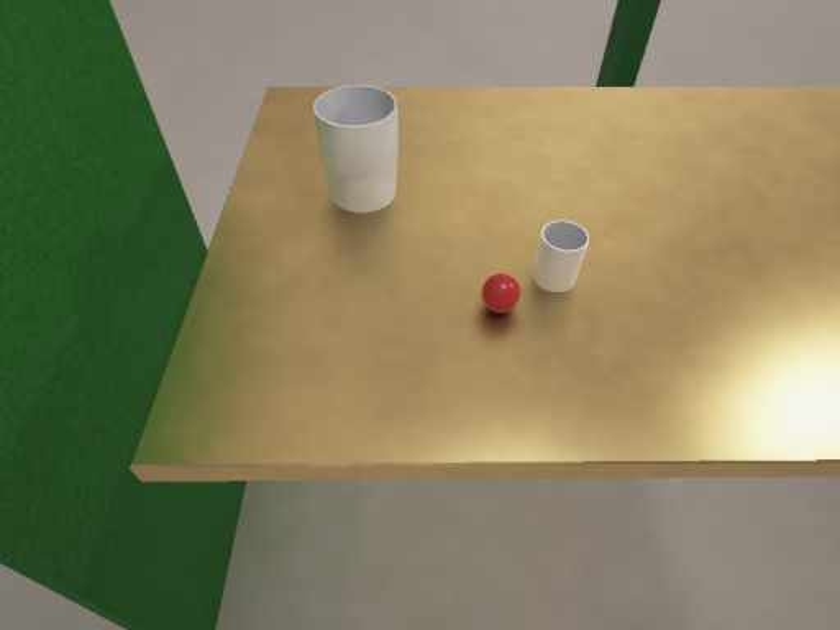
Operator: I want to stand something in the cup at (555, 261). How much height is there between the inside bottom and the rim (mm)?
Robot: 52
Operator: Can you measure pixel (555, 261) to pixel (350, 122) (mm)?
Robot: 299
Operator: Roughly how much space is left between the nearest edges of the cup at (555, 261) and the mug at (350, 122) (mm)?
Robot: 190
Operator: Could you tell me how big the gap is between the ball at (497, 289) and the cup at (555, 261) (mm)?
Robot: 33
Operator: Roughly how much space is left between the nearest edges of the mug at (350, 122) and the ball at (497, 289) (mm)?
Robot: 179
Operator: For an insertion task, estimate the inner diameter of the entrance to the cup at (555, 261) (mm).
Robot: 42
